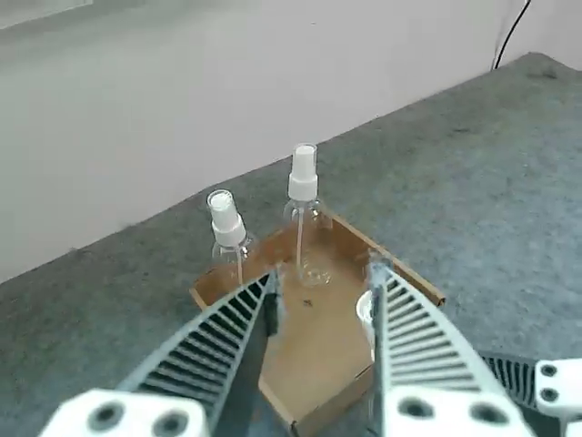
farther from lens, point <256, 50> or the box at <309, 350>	point <256, 50>
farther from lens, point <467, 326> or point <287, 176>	point <287, 176>
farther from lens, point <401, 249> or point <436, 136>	point <436, 136>
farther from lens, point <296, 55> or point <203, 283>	point <296, 55>
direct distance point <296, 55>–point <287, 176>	0.143 m
